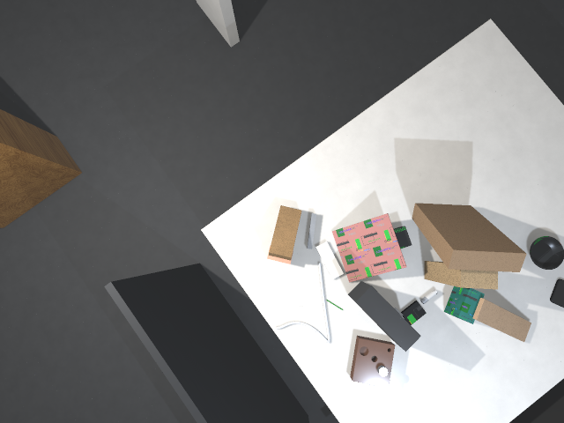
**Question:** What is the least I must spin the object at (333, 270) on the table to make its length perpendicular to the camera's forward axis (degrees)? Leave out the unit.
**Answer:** 63

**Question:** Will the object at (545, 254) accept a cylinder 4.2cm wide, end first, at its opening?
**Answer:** Yes.

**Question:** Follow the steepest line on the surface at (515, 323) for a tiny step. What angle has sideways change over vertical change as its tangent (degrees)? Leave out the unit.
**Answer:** 65

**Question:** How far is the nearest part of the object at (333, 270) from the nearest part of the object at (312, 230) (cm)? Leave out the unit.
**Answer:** 1.0

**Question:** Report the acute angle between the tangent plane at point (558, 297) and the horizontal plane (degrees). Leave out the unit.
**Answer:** 1

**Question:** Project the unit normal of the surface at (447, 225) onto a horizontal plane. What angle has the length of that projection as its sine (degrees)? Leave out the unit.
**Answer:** 60

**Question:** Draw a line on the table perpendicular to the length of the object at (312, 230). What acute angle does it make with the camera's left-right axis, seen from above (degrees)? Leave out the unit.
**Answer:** 9

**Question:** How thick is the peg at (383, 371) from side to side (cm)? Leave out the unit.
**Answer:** 2.4

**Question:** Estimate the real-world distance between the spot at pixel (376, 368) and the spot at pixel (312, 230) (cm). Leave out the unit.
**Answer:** 40.5

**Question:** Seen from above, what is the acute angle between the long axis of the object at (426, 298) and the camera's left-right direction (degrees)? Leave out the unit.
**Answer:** 37

